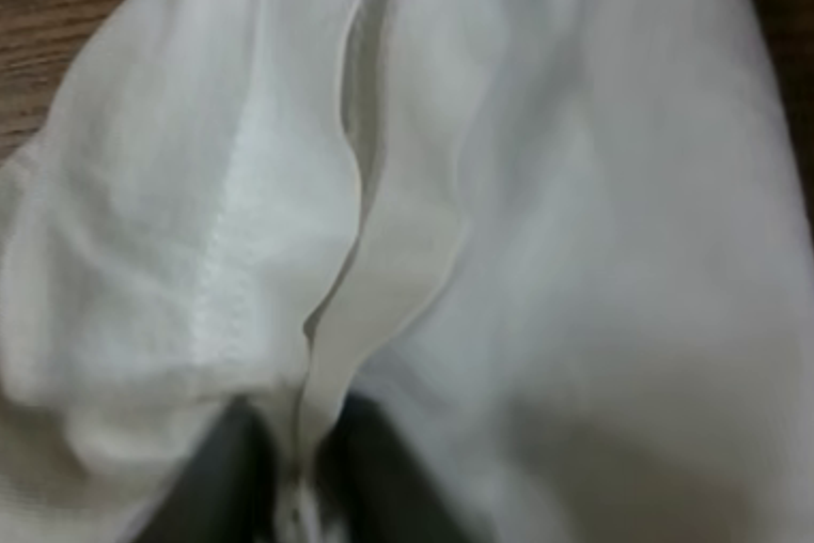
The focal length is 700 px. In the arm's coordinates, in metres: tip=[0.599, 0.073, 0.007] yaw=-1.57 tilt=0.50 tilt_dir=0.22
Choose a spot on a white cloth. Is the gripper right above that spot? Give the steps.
White cloth: at (402, 172)
Where the gripper would land: (318, 414)
Error right in the image ≈ 0.013 m
Error up in the image ≈ 0.035 m
Image right, in the arm's axes = (cos(yaw), sin(yaw)) = (cos(-1.57), sin(-1.57)) = (0.001, -1.000)
Image up, in the arm's axes = (-sin(yaw), cos(yaw)) = (1.000, 0.001)
Move = error right × image right + error up × image up = 0.013 × (0.001, -1.000) + 0.035 × (1.000, 0.001) = (0.035, -0.013) m
New position = tip + move = (0.599, 0.073) + (0.035, -0.013) = (0.634, 0.060) m
Length of the move = √(0.035² + (-0.013)²) = 0.037 m
Lined up (within 0.02 m)? 0.037 ≥ 0.02, so no
